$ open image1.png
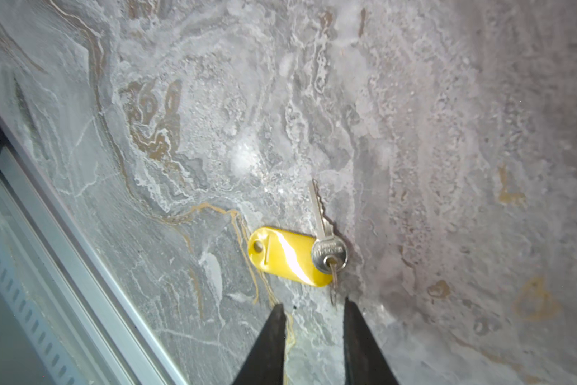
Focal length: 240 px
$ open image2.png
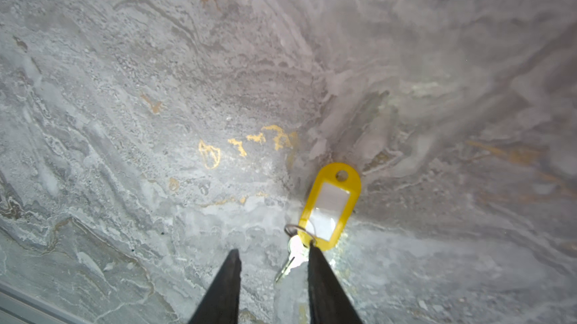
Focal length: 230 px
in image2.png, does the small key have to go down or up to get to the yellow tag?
Up
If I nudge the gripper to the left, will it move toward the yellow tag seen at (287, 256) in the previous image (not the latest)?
Yes
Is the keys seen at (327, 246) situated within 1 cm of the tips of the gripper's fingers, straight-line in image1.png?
No
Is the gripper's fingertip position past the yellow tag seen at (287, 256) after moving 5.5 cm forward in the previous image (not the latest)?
Yes
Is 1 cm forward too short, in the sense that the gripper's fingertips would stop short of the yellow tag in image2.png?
Yes
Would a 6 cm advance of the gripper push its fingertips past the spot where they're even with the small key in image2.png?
Yes
